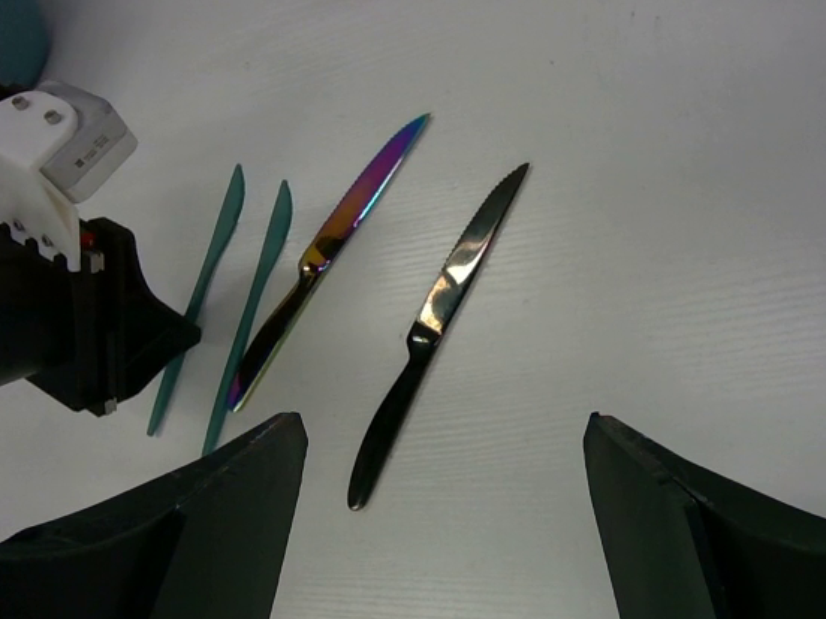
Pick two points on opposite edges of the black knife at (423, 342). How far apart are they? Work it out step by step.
Real size ≈ 20.2 cm
Endpoints: (347, 500), (504, 178)
Size in pixels = sqrt((504 - 347)^2 + (500 - 178)^2) = 358 px
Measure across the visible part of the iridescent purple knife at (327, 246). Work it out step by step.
Real size ≈ 20.0 cm
Endpoints: (229, 397), (407, 124)
Size in pixels = sqrt((407 - 229)^2 + (397 - 124)^2) = 326 px
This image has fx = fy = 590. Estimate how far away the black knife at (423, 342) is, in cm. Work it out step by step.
Distance from the camera = focal length * real size / size in pixels = 590 * 20.2 / 358 = 33.3 cm
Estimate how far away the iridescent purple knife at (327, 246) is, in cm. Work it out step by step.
Distance from the camera = focal length * real size / size in pixels = 590 * 20.0 / 326 = 36.2 cm
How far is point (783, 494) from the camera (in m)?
0.271
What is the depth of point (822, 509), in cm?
26.6
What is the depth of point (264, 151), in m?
0.375
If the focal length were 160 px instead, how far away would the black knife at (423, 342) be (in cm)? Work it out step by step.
Distance from the camera = focal length * real size / size in pixels = 160 * 20.2 / 358 = 9.0 cm
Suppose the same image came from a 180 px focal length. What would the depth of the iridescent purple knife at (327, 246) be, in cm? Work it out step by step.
Distance from the camera = focal length * real size / size in pixels = 180 * 20.0 / 326 = 11.0 cm
